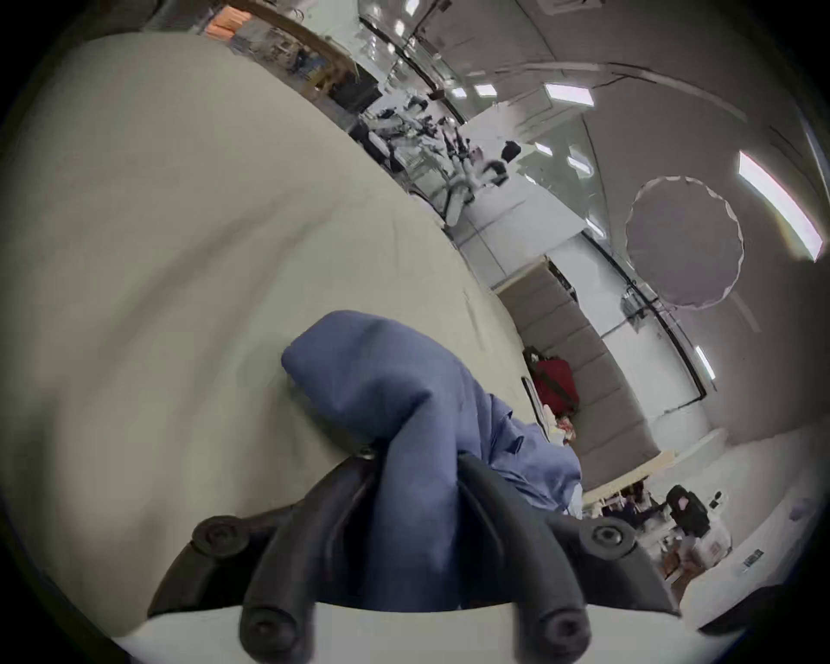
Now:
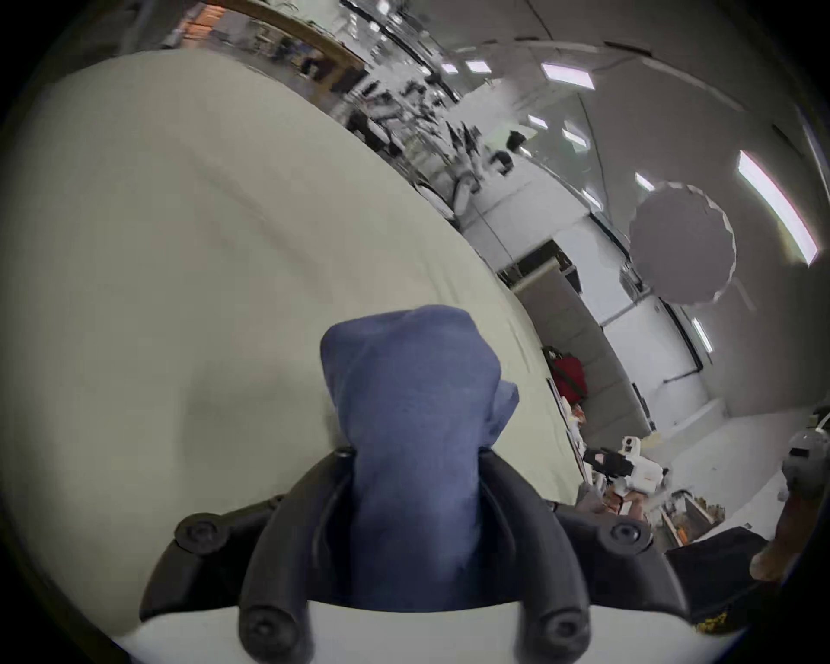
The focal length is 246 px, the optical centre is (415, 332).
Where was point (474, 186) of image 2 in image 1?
[467, 196]
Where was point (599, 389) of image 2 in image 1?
[593, 399]
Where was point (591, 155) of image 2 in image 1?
[594, 181]
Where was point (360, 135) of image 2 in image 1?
[361, 144]
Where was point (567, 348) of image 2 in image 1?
[555, 351]
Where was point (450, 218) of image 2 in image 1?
[441, 227]
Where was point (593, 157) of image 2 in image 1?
[596, 183]
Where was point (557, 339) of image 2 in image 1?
[544, 342]
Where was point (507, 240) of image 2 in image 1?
[502, 256]
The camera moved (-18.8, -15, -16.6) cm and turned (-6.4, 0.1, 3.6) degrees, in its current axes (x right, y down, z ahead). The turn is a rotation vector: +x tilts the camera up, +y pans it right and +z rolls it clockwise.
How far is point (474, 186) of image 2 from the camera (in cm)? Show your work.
Same point in image 1: (467, 196)
Lens distortion: too large to triangulate
Depth ≈ 231.0 cm
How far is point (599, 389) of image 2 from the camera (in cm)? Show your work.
Same point in image 1: (593, 399)
Lens distortion: too large to triangulate
Depth ≈ 98.0 cm
